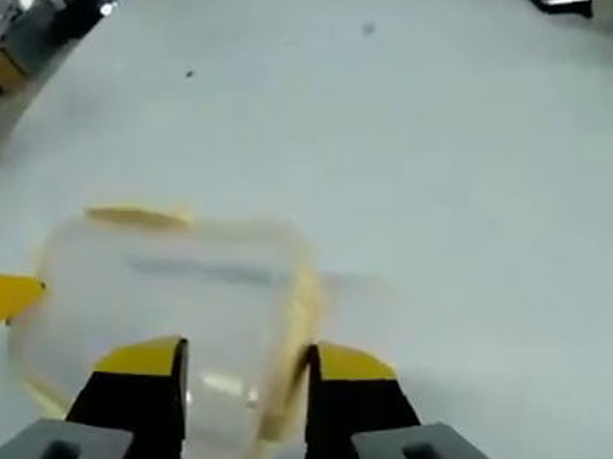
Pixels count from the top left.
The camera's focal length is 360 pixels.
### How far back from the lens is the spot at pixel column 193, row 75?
About 0.375 m

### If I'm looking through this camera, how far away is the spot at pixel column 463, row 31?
About 0.284 m

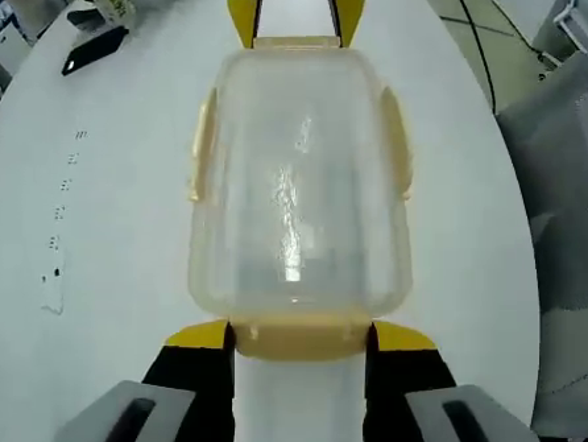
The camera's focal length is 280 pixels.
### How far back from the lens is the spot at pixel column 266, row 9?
About 0.373 m

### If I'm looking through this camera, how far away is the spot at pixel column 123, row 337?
About 0.240 m

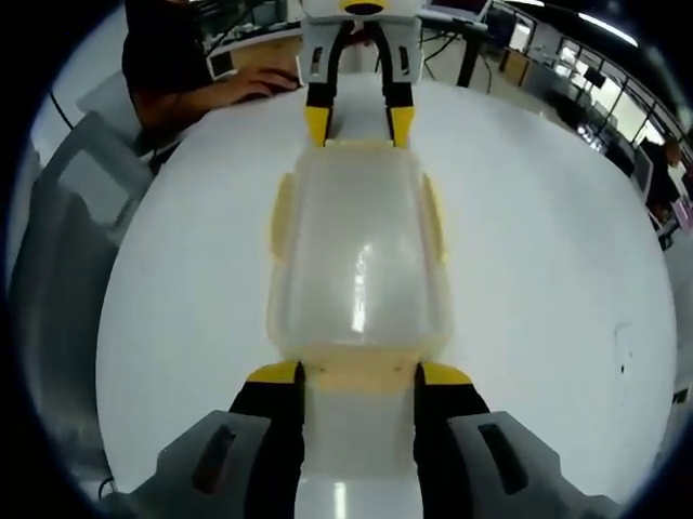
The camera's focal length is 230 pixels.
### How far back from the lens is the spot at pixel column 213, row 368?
About 0.118 m

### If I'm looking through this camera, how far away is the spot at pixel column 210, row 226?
About 0.165 m

